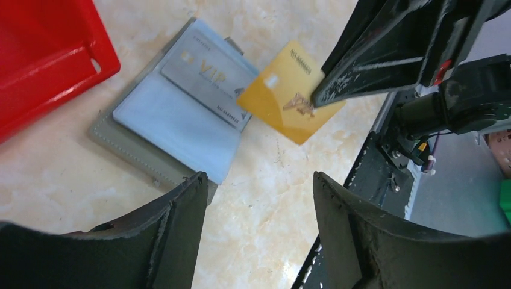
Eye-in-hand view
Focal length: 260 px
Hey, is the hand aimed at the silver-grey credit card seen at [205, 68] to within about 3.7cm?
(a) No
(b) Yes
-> (a)
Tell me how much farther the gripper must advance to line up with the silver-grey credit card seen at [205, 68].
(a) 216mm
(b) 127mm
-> (b)
